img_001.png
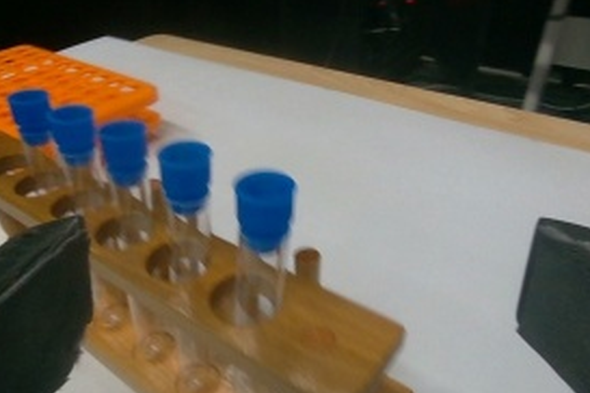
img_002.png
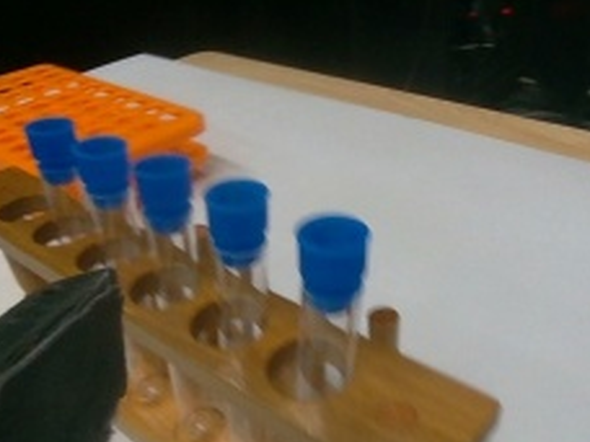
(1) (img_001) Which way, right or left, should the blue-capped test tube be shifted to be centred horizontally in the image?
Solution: right
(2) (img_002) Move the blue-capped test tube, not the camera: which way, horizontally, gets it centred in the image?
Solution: right
